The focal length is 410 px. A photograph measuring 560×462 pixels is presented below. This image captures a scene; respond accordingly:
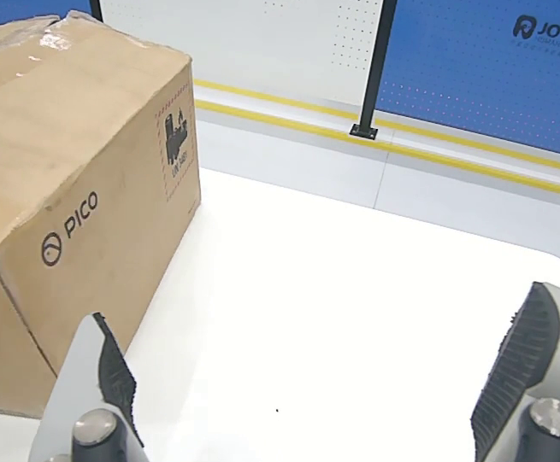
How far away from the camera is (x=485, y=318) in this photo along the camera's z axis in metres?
0.376

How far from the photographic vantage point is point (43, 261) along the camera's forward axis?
0.238 meters

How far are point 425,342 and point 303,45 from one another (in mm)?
2050

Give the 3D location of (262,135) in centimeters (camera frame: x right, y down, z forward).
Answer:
(-9.2, -44.6, 211.9)

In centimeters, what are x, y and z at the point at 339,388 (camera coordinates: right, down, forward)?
(4.5, 12.8, 31.8)

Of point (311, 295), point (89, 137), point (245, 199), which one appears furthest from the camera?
point (245, 199)

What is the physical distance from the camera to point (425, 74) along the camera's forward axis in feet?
6.671

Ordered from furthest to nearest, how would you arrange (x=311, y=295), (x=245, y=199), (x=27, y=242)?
(x=245, y=199), (x=311, y=295), (x=27, y=242)

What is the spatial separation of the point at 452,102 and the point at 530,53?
407 mm

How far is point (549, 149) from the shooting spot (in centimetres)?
202.3

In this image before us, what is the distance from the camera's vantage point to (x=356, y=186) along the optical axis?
5.921 feet

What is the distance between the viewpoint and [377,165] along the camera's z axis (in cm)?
196.3

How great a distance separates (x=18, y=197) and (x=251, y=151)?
1.776 m

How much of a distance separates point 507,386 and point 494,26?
2157 millimetres

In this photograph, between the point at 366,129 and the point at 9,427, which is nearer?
the point at 9,427

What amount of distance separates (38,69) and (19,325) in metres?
0.200

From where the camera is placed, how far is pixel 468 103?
2041mm

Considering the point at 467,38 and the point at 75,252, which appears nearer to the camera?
the point at 75,252

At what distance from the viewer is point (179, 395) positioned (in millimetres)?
313

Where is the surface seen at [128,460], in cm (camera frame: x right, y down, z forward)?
(-2.9, 4.4, 7.8)

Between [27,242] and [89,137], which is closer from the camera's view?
[27,242]

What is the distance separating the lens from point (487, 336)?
1.181 feet

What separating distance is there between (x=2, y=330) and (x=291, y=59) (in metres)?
2.172
